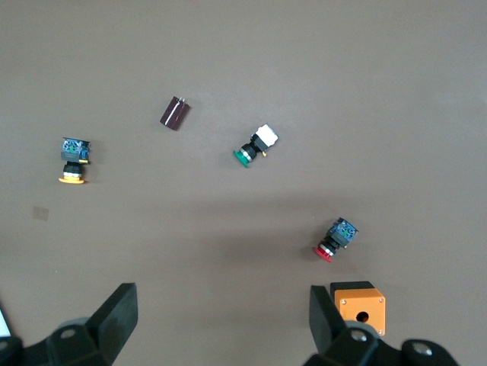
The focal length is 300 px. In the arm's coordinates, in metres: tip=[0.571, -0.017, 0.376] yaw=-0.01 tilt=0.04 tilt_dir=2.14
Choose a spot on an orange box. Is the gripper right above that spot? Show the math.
Orange box: at (362, 306)
Spot straight below the gripper: (242, 200)
Error right in the picture ≈ 0.204 m
Error up in the picture ≈ -0.178 m
Picture right, in the arm's axes = (cos(yaw), sin(yaw)) = (cos(-0.01), sin(-0.01)) = (1.000, -0.010)
Picture up, in the arm's axes = (-sin(yaw), cos(yaw)) = (0.010, 1.000)
Move = error right * picture right + error up * picture up = 0.204 * (1.000, -0.010) + (-0.178) * (0.010, 1.000) = (0.202, -0.180) m
Target = tip + move = (0.571, -0.017) + (0.202, -0.180) = (0.773, -0.197) m
Distance to move = sqrt(0.202^2 + (-0.180)^2) = 0.271 m
Lined up (within 0.02 m)? 0.271 >= 0.02, so no
